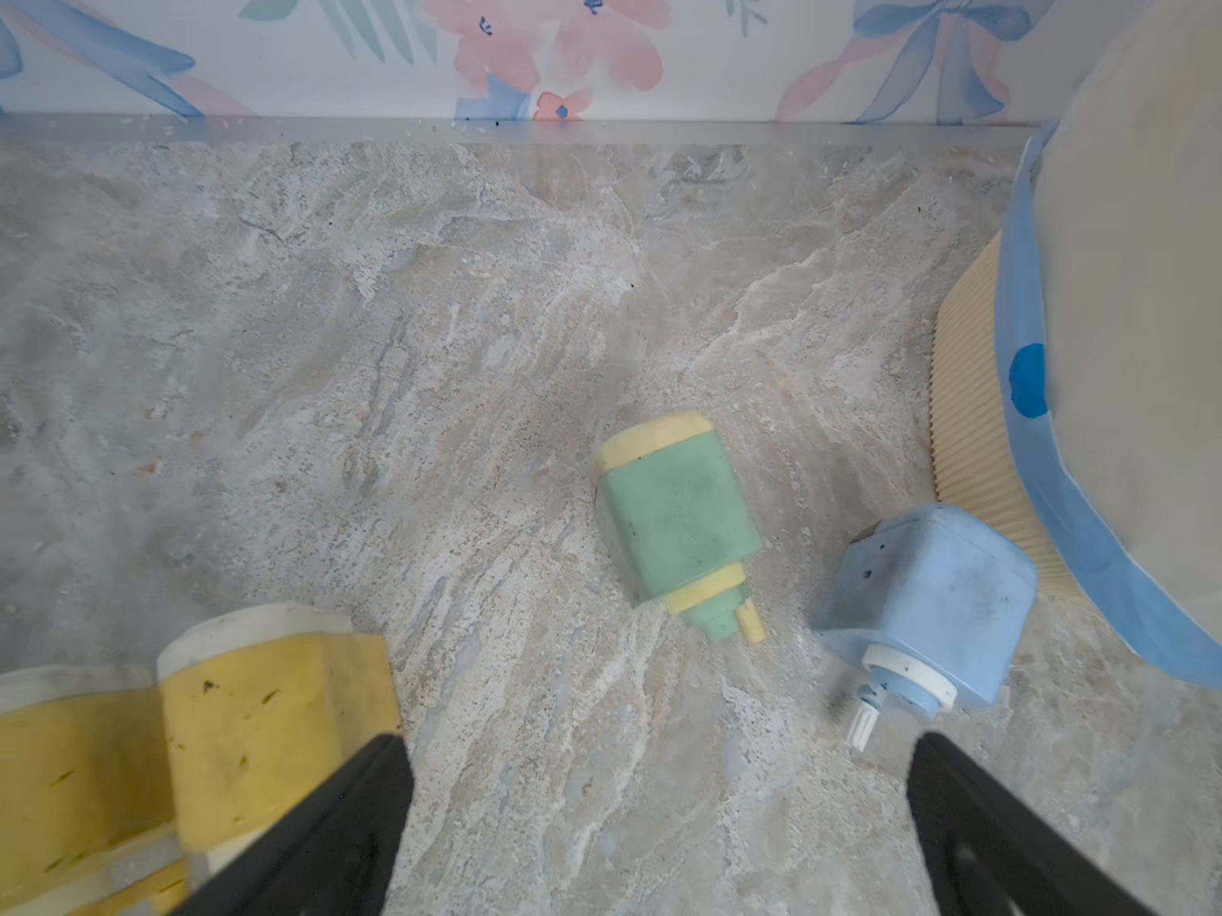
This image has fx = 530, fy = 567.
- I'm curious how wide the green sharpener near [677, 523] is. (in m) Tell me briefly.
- Probably around 0.050 m.
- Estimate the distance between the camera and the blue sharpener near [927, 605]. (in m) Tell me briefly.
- 0.203 m.
